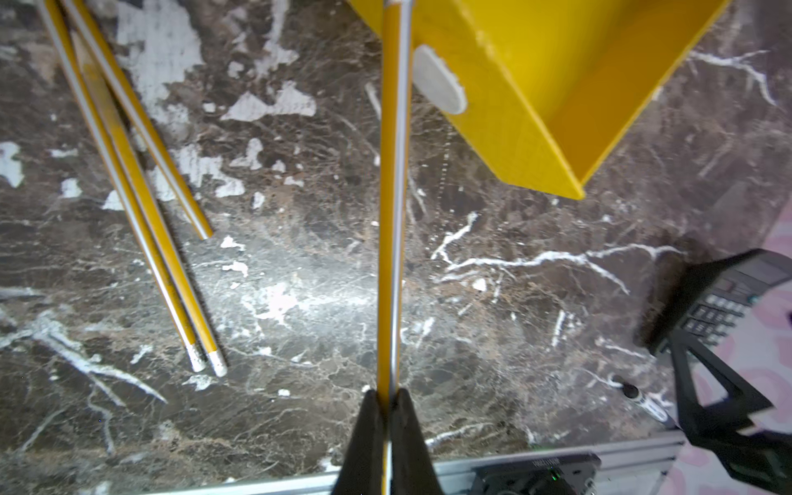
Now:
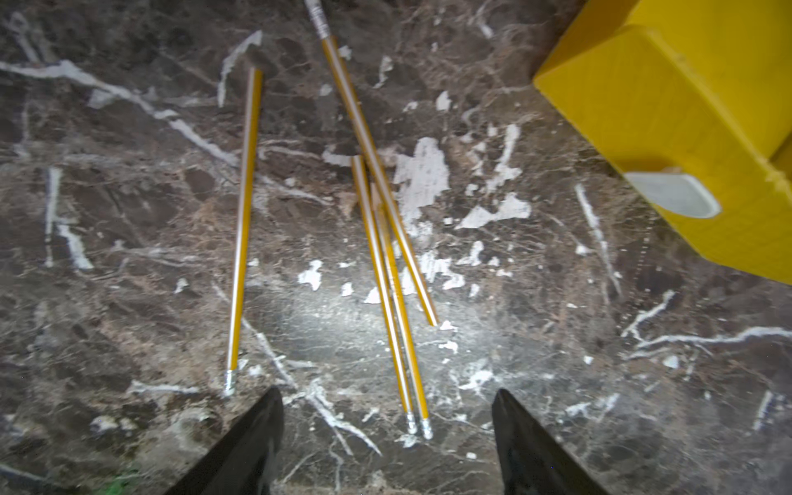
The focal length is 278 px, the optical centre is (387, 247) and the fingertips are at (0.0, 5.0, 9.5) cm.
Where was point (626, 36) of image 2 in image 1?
out of view
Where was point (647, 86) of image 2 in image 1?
out of view
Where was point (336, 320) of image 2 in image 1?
[61, 231]
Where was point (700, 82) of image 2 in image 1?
out of view
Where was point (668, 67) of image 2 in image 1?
out of view
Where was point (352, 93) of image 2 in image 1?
out of view
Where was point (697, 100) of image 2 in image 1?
out of view
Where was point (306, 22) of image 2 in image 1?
out of view
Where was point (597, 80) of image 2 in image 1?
out of view
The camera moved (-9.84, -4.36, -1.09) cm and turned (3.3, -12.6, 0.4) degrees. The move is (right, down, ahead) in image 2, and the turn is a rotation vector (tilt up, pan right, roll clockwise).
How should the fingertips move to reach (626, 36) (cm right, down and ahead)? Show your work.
Same point in image 1: out of view, so can't triangulate
Depth by eye ≈ 10.4 cm
Right of the camera ≈ 9.0 cm
Down from the camera ≈ -7.4 cm
From the fingertips = (right, down, depth) − fingertips = (9.0, -7.4, 10.4) − (0.0, 5.0, 9.5) = (9.0, -12.4, 0.9) cm
If I closed now, would that point be between the fingertips? no
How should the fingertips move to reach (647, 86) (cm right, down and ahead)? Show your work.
Same point in image 1: out of view, so can't triangulate
Depth by eye ≈ 11.6 cm
Right of the camera ≈ 10.9 cm
Down from the camera ≈ -6.3 cm
From the fingertips = (right, down, depth) − fingertips = (10.9, -6.3, 11.6) − (0.0, 5.0, 9.5) = (10.9, -11.3, 2.1) cm
If I closed now, would that point be between the fingertips? no
